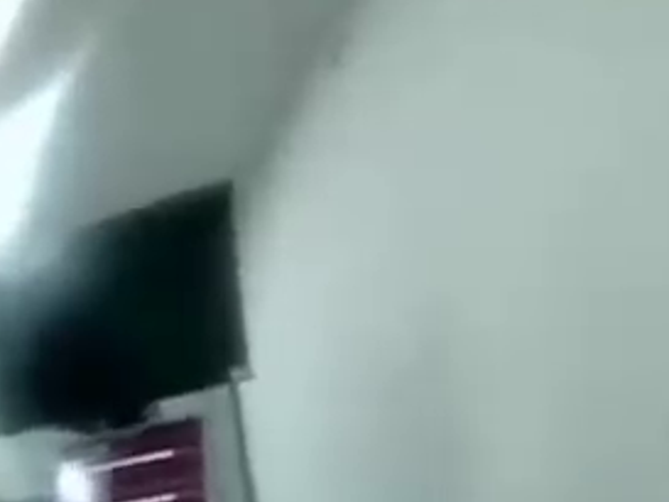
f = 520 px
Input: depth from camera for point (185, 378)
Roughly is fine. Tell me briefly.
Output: Roughly 852 mm from the viewpoint.
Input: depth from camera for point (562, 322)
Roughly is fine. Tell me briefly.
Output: Roughly 716 mm from the viewpoint.
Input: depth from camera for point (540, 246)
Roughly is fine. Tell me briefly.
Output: Roughly 767 mm from the viewpoint.
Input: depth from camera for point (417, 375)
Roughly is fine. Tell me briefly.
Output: Roughly 1055 mm from the viewpoint.
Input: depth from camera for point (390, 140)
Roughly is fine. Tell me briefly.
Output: Roughly 1198 mm from the viewpoint.
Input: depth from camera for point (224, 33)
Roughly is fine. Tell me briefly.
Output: Roughly 1485 mm from the viewpoint.
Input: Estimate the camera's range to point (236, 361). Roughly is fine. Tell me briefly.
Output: 849 mm, roughly.
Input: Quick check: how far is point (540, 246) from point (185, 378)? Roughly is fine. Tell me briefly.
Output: Somewhere around 627 mm.
